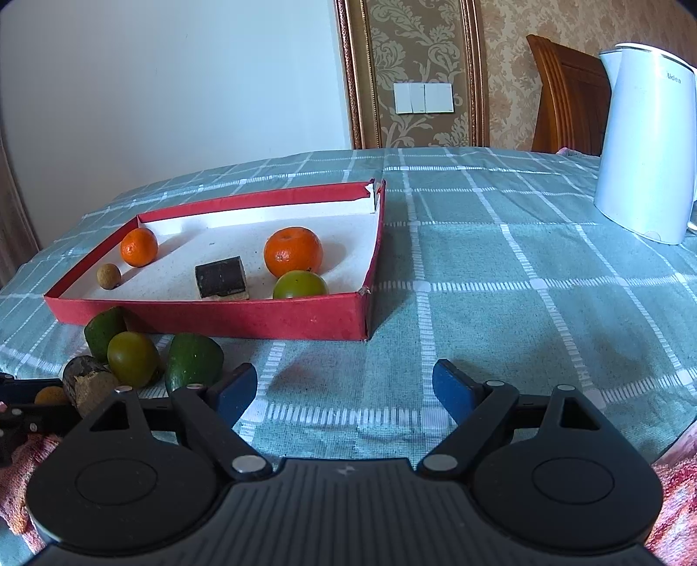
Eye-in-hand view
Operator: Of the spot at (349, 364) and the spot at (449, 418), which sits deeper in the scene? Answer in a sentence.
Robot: Between the spot at (349, 364) and the spot at (449, 418), the greater distance from the camera belongs to the spot at (349, 364).
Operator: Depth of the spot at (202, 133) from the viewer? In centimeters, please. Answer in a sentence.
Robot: From the lens, the spot at (202, 133) is about 81.3 centimeters away.
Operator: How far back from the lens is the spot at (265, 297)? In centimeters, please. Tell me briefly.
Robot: The spot at (265, 297) sits 23.4 centimeters from the camera.
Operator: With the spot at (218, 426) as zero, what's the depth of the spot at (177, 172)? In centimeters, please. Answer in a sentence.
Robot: The extra depth of the spot at (177, 172) over the spot at (218, 426) is 79.1 centimeters.
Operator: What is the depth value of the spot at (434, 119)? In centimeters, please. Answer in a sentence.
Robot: In camera coordinates, the spot at (434, 119) has a depth of 81.1 centimeters.
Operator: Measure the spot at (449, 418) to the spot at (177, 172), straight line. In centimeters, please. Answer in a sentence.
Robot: The vector from the spot at (449, 418) to the spot at (177, 172) has a length of 100.7 centimeters.
